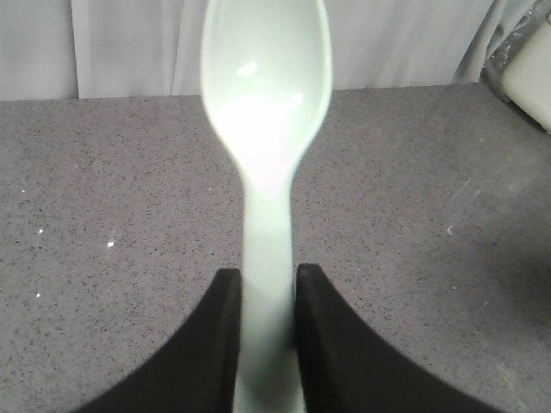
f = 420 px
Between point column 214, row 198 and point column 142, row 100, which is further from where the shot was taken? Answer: Point column 142, row 100.
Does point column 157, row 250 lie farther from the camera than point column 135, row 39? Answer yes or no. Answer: No.
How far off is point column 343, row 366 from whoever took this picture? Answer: Roughly 7.0 cm.
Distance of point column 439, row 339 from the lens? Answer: Maybe 47.6 cm.
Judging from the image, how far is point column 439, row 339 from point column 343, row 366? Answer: Straight line: 46.7 cm.
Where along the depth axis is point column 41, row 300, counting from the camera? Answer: The depth is 41.1 cm.
